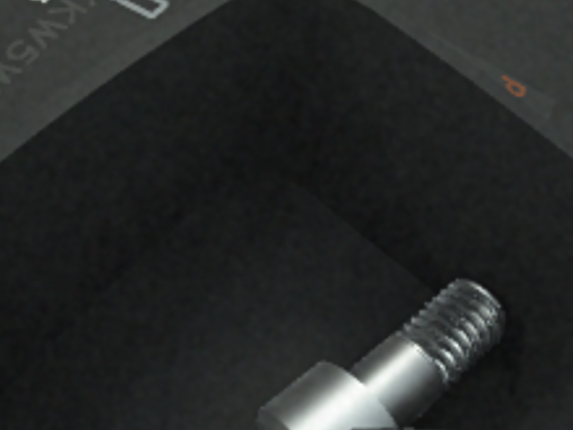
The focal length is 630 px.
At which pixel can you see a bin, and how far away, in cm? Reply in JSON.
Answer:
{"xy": [194, 290], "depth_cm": 16.6}

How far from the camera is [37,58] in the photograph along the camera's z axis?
7.86 inches

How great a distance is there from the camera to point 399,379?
0.135 meters

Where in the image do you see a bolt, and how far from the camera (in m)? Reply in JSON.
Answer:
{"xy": [386, 376], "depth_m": 0.135}

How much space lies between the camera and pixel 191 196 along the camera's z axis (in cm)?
16.9

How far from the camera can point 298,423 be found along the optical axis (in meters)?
0.124

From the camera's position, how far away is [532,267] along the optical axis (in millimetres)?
138

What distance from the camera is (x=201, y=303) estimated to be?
16.4cm

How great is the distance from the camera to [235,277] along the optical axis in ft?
0.555

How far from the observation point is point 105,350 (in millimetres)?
155
